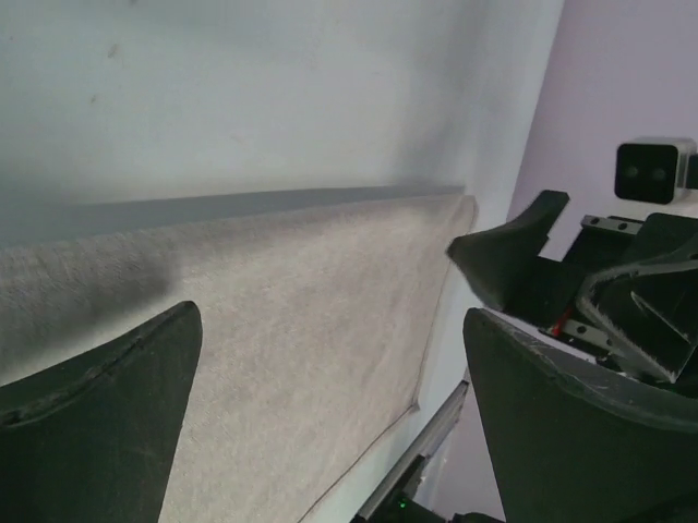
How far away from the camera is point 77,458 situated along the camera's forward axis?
0.263ft

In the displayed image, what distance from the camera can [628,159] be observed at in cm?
33.5

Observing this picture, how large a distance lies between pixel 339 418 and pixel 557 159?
54.0cm

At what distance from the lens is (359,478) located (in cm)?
44.3

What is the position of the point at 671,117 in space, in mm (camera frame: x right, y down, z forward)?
(425, -191, 628)

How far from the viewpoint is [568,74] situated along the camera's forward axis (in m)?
0.675

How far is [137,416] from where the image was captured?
0.105 metres

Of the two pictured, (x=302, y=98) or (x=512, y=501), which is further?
(x=302, y=98)

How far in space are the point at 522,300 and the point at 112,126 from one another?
0.933ft

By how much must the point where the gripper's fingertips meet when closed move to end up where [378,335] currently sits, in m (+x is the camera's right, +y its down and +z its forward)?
(0.030, 0.039, 0.220)

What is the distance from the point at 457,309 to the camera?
1.895ft

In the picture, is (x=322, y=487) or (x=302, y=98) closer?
(x=302, y=98)

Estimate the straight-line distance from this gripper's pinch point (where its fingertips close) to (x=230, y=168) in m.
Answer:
0.074

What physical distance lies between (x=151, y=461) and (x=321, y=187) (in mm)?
157

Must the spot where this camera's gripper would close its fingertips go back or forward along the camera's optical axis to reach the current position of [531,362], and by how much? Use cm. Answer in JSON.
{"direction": "back", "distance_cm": 4.8}

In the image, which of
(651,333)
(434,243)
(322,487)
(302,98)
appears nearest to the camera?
(302,98)

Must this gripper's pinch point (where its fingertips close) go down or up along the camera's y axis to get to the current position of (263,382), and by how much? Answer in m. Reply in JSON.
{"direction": "down", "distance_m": 0.045}

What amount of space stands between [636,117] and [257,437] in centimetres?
65.8

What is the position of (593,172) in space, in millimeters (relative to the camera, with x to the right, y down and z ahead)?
(350, -127, 680)

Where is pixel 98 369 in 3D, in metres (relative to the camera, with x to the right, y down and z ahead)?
(-0.050, 0.021, 0.090)

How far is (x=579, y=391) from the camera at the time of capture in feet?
0.272

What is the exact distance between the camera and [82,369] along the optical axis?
90 mm

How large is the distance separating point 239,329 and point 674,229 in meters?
0.271

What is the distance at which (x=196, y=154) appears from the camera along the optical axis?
0.534ft

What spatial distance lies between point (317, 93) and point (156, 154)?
91mm

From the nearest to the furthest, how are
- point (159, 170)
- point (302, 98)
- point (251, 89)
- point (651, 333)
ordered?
1. point (159, 170)
2. point (251, 89)
3. point (302, 98)
4. point (651, 333)

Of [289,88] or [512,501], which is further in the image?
[289,88]
